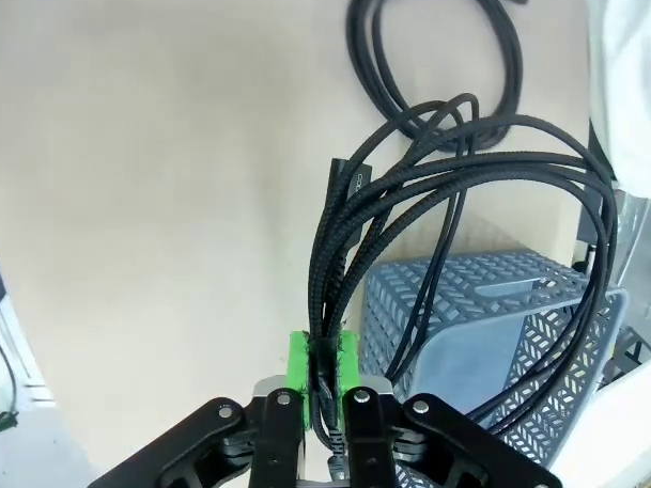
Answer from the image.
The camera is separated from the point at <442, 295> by 28 cm.
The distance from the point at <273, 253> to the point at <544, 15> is 35 cm.
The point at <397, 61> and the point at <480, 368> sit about 35 cm from each other.
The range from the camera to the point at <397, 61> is 28 cm.
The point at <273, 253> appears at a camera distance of 31 cm.
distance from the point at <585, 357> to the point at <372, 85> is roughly 34 cm
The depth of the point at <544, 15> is 29 cm.
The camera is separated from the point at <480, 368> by 42 cm.
